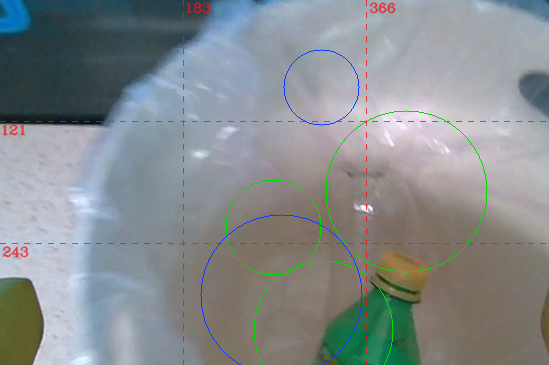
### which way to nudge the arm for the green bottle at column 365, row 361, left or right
Right.

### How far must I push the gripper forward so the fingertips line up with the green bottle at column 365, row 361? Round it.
Roughly 5 inches.

